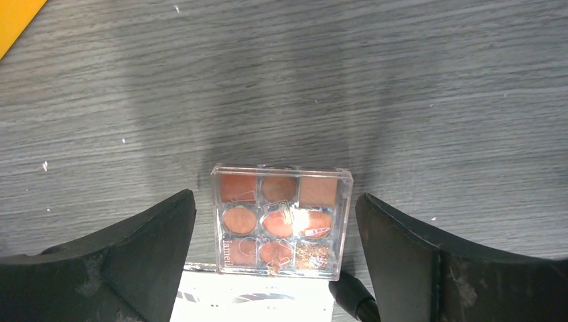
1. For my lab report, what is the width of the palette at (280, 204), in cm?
About 7.2 cm
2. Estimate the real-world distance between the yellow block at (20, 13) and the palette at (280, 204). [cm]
About 14.2 cm
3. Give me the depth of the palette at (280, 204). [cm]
About 15.6 cm
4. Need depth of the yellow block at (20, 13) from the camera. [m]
About 0.120 m
